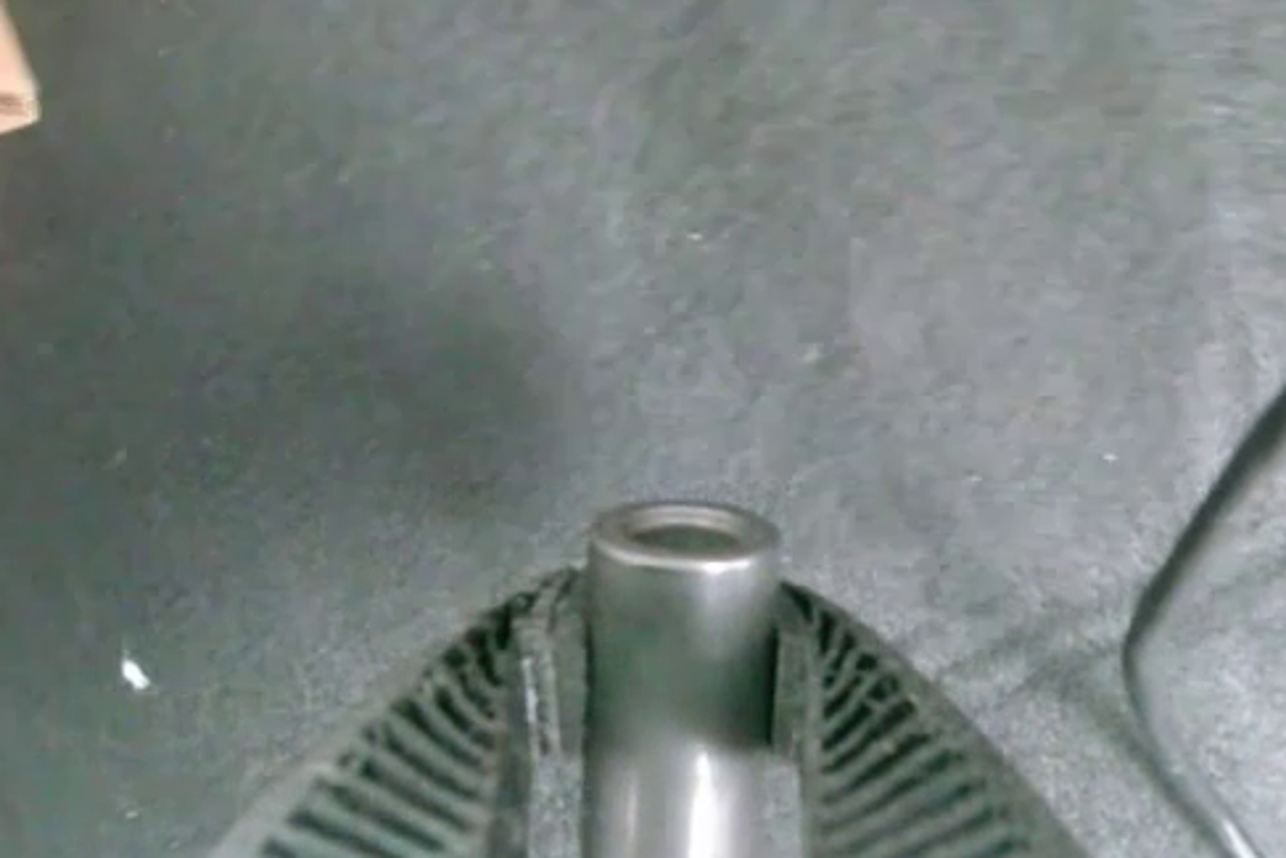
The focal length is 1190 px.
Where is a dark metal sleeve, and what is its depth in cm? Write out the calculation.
Position in the image: (679, 687)
Edges: (586, 700), (771, 709)
Size in the image = √((771 - 586)² + (709 - 700)²) = 185 px
Physical size ≈ 1.9 cm
Distance = focal length × physical size / size in the image = 1190 × 1.9 / 185 = 12.2 cm
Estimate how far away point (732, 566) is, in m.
0.113
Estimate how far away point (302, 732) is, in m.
0.184
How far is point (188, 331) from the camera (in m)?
0.173
